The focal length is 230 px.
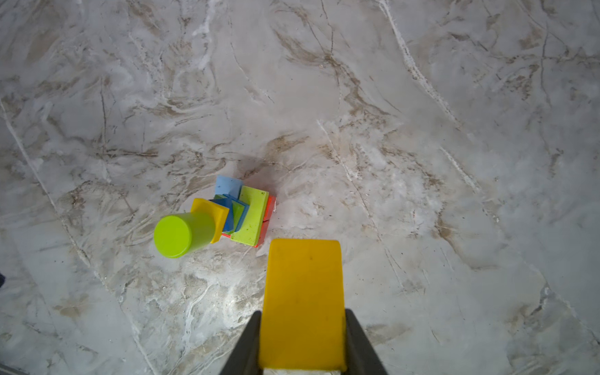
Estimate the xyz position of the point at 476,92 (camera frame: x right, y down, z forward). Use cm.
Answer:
(22.2, -11.1, 28.6)

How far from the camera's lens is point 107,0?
344mm

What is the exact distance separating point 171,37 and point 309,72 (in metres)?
0.204

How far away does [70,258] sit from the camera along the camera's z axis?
333mm

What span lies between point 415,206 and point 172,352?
0.370m

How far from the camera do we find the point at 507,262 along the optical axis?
274 millimetres

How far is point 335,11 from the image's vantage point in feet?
1.014

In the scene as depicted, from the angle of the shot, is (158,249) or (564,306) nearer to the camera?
(158,249)

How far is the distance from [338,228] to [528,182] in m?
0.235

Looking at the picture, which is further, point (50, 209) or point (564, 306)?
point (50, 209)

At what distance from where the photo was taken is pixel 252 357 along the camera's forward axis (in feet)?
0.233

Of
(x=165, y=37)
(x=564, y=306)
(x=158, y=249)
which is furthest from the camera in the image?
(x=165, y=37)

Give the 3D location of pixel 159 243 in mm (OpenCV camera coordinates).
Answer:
(-102, 38, 168)

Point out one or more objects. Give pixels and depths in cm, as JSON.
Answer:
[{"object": "yellow block", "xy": [304, 271], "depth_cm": 8.7}, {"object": "wood block tower", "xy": [228, 215], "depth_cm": 22.1}]

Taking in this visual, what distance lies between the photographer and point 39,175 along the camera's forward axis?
0.344m

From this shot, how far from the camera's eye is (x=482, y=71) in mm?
287

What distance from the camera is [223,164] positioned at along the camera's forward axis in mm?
316

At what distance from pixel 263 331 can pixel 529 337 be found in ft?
1.195
